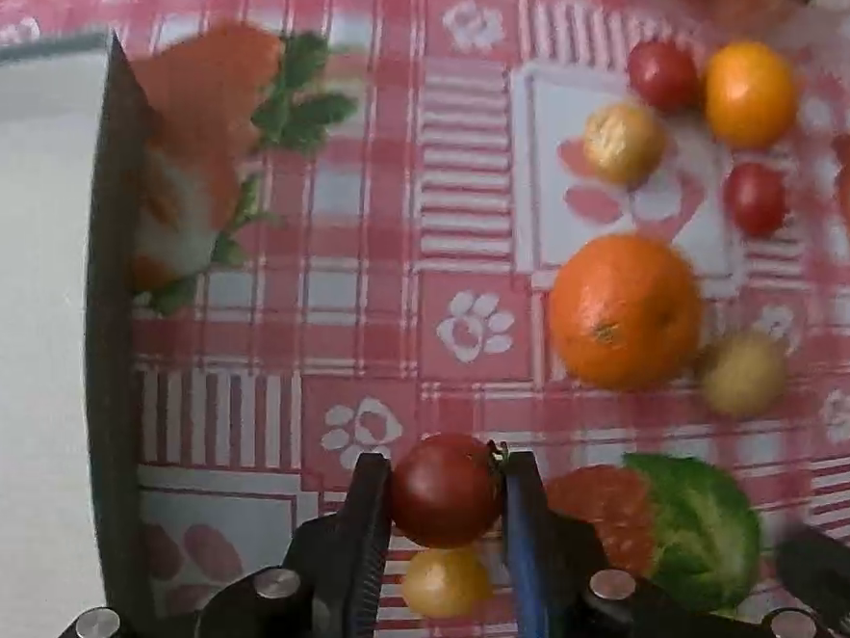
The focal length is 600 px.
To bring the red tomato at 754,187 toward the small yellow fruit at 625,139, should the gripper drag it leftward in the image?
yes
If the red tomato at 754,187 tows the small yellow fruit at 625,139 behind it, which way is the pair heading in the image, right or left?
right
